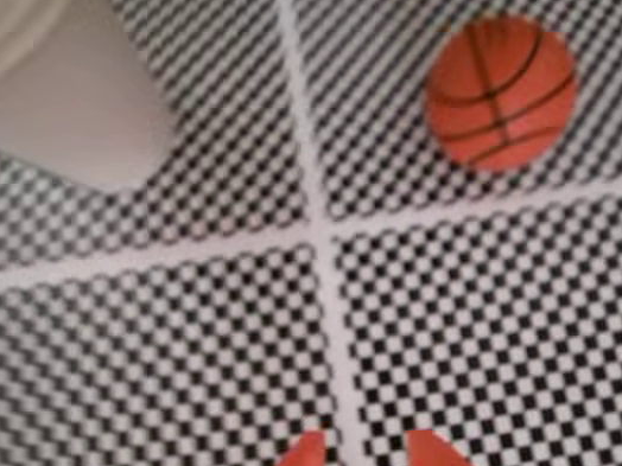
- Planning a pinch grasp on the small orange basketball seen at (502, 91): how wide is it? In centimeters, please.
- 5.4 centimeters
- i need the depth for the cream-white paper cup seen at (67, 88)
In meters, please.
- 0.123 meters
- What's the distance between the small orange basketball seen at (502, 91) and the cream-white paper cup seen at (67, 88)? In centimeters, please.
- 13.8 centimeters
